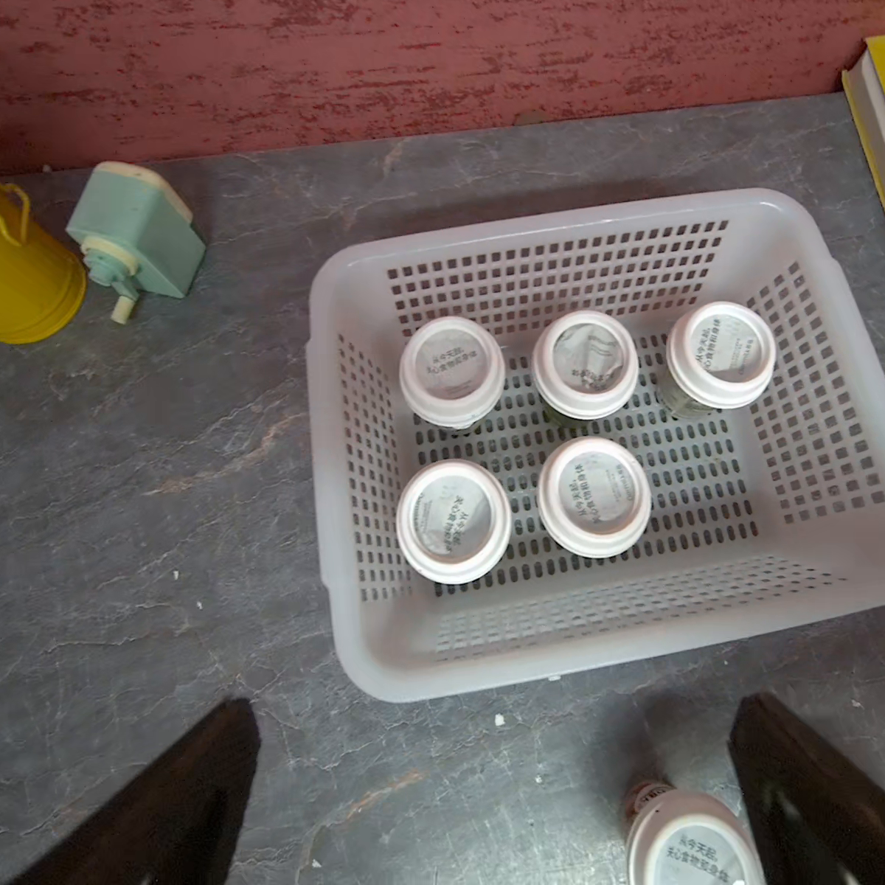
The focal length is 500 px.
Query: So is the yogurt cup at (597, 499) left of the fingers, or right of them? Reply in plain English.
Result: With the gripper as reference, the yogurt cup at (597, 499) sits to the right.
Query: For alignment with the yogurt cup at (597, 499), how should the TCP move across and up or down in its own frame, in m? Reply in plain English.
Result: In the gripper's frame, pointing the fingers straight at the yogurt cup at (597, 499) calls for a shift of 0.064 m to the right and 0.089 m down.
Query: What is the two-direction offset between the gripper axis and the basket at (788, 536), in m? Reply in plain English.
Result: To line the gripper up with the basket at (788, 536) in its own frame, it should move 0.219 m to the right and 0.142 m down.
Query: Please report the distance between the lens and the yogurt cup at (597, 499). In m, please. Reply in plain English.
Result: Seen from the camera, the yogurt cup at (597, 499) lies at a depth of 0.319 m.
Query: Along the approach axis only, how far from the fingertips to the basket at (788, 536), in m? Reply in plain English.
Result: Moving straight along its axis, the tool tip reaches the level of the basket at (788, 536) after 0.239 m.
